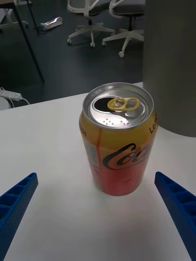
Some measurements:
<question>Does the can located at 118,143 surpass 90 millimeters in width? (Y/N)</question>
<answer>N</answer>
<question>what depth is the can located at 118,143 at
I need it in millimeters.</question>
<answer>113</answer>
